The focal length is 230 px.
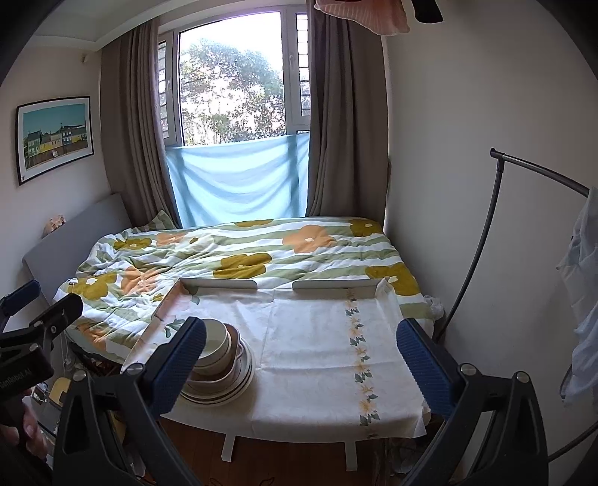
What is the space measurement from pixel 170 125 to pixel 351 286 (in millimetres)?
1850

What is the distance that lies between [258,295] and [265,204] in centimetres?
128.8

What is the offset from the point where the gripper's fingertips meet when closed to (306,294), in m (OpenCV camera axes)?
(0.021, 0.083, 0.535)

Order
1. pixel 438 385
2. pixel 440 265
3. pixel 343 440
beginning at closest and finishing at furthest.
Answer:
pixel 438 385 → pixel 343 440 → pixel 440 265

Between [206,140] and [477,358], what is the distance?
84.60 inches

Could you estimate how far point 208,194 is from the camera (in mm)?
1777

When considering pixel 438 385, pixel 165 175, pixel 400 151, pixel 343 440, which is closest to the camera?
pixel 438 385

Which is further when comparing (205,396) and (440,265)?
(440,265)

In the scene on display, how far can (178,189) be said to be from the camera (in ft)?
5.696

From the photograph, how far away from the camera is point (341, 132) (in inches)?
51.68

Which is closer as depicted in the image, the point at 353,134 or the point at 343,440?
the point at 343,440

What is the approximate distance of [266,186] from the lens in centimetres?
176.0

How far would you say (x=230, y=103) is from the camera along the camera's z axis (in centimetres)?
144.4

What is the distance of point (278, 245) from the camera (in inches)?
53.12

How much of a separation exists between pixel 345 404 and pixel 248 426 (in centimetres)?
19.1

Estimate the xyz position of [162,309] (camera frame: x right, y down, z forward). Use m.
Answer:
(-0.407, 0.168, 0.585)

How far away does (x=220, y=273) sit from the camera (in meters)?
1.131

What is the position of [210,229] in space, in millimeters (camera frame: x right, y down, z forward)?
(-619, -165, 1533)

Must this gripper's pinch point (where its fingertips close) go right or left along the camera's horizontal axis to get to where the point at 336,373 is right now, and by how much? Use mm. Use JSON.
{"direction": "right", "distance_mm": 77}

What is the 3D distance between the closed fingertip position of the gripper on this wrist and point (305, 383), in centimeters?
36.8

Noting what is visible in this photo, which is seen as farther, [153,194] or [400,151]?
[153,194]

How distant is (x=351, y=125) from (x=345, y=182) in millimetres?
399

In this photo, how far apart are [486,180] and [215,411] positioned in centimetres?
95.3

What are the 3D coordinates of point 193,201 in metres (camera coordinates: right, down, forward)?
(-0.903, -0.444, 1.797)

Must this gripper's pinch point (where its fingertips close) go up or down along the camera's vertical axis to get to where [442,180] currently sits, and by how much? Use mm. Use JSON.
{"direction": "up", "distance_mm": 346}

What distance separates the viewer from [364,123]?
1.246 meters

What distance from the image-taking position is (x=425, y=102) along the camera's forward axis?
0.763 meters
